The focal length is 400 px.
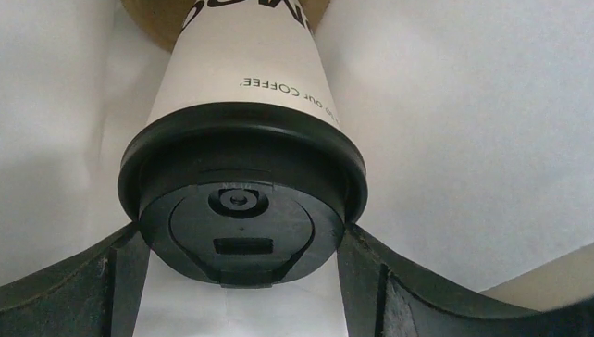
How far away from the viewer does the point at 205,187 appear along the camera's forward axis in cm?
10.8

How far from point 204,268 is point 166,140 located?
58mm

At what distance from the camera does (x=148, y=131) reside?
0.372ft

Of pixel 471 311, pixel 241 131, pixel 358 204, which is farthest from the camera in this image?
pixel 358 204

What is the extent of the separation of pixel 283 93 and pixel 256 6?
0.064 meters

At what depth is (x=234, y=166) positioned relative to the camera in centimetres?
10.8

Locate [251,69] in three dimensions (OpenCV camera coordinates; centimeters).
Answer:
(-1.5, -3.2, 12.9)

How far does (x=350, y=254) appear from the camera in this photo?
0.131 m

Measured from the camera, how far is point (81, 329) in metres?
0.086

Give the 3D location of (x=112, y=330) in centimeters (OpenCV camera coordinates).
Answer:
(-5.1, 4.5, 10.5)

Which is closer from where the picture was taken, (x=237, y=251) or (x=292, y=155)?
(x=292, y=155)

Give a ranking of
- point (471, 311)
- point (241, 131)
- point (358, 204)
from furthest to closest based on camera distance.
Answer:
point (358, 204) → point (241, 131) → point (471, 311)

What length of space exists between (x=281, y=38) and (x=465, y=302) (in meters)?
0.113

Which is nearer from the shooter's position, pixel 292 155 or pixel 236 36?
pixel 292 155

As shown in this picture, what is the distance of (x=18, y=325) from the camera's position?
0.205 feet

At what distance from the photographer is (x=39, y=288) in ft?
0.262

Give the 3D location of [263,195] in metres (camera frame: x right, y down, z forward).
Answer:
(-0.010, 0.008, 0.121)

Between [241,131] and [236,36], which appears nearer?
[241,131]

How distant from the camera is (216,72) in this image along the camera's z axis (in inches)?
5.05

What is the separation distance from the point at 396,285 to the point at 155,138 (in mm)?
74

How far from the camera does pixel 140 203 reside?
11.9 centimetres

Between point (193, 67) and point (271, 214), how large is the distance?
0.057 metres

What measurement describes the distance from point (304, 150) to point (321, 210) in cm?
1.9
